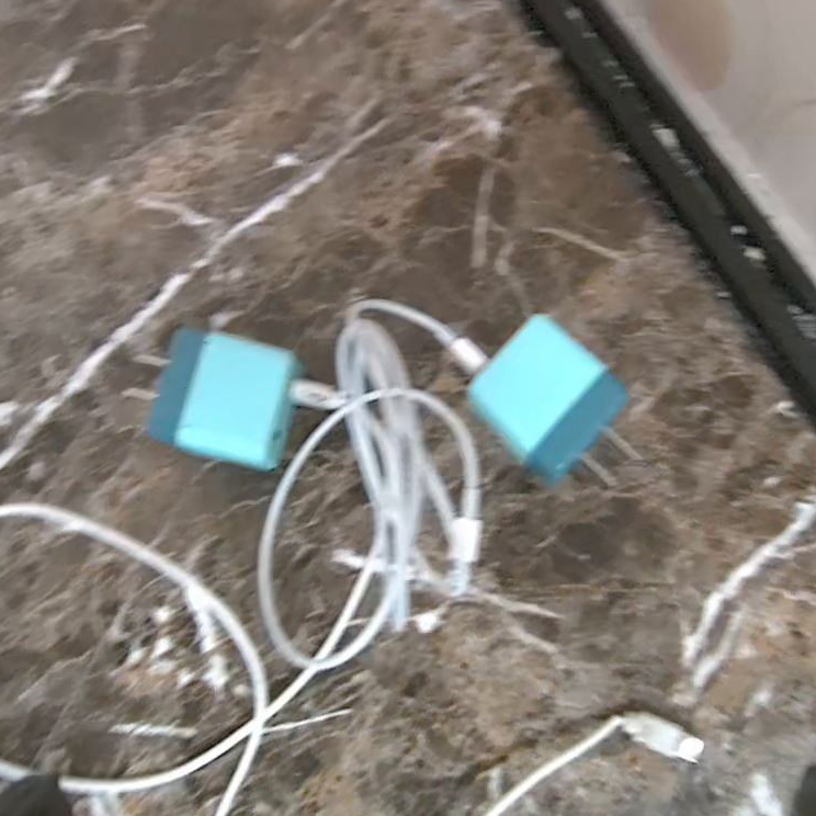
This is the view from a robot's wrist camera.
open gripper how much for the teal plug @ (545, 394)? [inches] Approx. 1.8 in
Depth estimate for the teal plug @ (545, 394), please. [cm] Approx. 26.3 cm
